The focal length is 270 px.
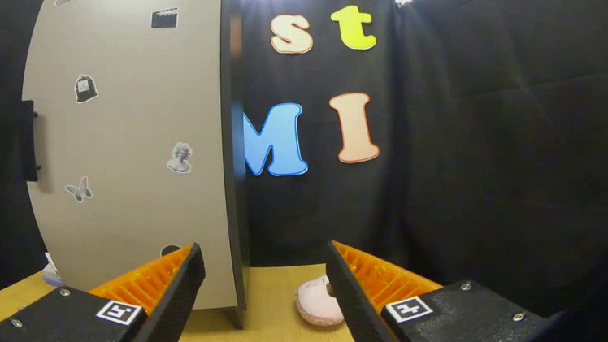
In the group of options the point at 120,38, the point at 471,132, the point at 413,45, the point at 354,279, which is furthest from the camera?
the point at 413,45

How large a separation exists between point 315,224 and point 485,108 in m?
0.763

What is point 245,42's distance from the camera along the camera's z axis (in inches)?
37.43

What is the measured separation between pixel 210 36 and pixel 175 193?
0.945ft

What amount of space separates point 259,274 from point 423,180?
67.6cm

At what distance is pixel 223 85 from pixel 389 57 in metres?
0.927

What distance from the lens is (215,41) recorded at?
0.344 metres

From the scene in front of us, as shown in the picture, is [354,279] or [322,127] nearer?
[354,279]

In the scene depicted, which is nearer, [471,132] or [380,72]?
[471,132]

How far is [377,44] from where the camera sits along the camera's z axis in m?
1.012

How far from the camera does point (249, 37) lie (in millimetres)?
953

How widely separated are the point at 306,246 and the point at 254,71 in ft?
2.661

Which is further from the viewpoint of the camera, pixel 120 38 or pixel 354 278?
pixel 120 38

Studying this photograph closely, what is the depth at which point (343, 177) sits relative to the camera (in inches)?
38.61

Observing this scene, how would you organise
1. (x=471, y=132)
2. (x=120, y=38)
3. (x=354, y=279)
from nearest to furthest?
(x=354, y=279)
(x=120, y=38)
(x=471, y=132)

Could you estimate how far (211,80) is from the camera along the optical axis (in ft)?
1.160

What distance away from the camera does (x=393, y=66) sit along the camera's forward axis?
101.0 cm

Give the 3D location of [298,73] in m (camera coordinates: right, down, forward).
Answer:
(-0.013, -0.439, 0.972)

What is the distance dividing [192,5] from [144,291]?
44.4 centimetres

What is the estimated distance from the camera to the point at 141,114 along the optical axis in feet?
1.040

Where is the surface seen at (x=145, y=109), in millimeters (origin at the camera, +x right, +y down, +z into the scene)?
(-230, -97, 319)

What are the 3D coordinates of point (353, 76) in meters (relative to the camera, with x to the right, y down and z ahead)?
(0.217, -0.429, 0.993)

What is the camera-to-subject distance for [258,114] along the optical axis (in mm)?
950
